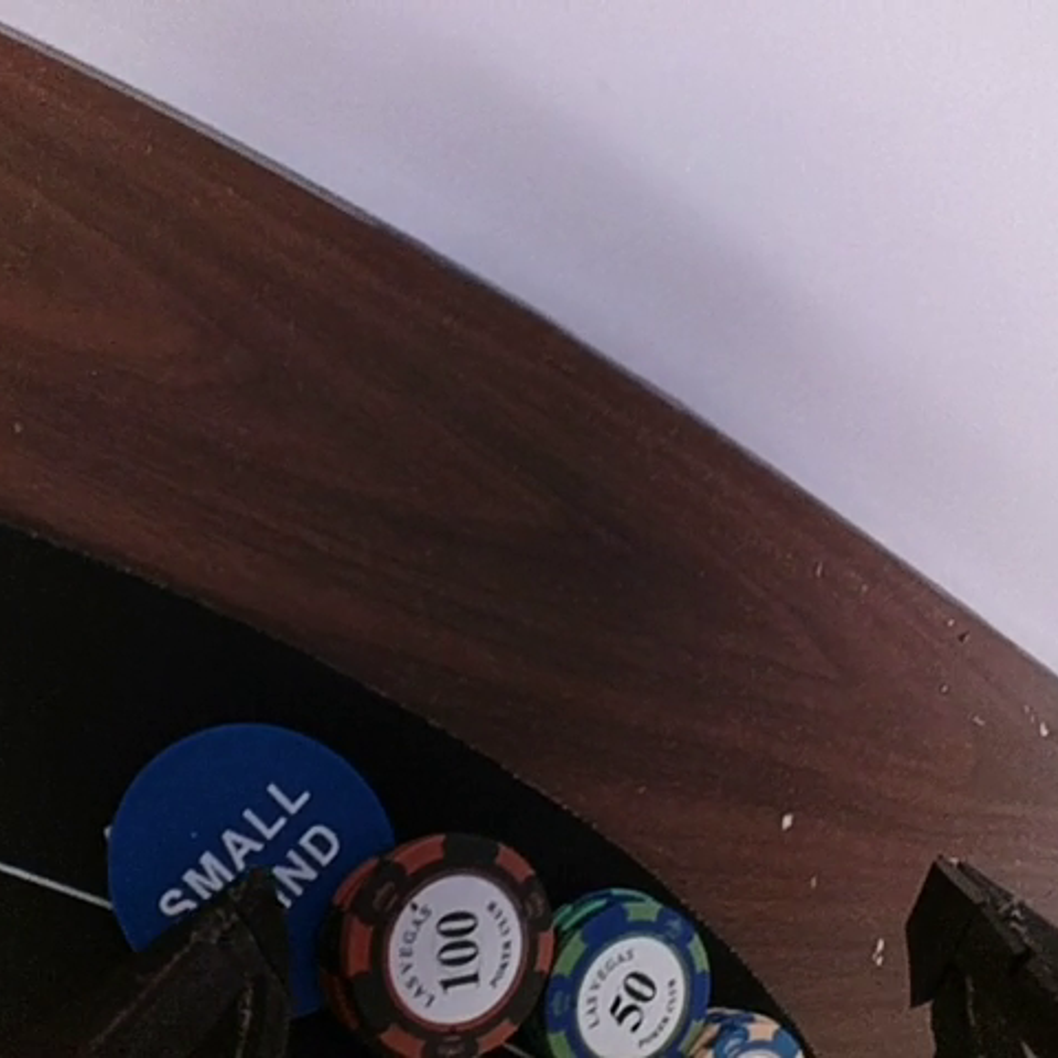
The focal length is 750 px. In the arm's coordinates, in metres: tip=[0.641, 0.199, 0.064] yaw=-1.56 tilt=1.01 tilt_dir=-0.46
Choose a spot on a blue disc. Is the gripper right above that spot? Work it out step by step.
Blue disc: at (239, 799)
Spot straight below the gripper: (510, 911)
Error right in the image ~ -0.045 m
Error up in the image ~ 0.016 m
Image right, in the arm's axes = (cos(yaw), sin(yaw)) = (cos(-1.56), sin(-1.56)) = (0.011, -1.000)
Image up, in the arm's axes = (-sin(yaw), cos(yaw)) = (1.000, 0.011)
Move = error right * image right + error up * image up = -0.045 * (0.011, -1.000) + 0.016 * (1.000, 0.011) = (0.016, 0.045) m
Goal = tip + move = (0.641, 0.199) + (0.016, 0.045) = (0.657, 0.244) m
Distance to move = sqrt(0.016**2 + 0.045**2) = 0.048 m
Lined up (within 0.02 m)? 0.048 >= 0.02, so no
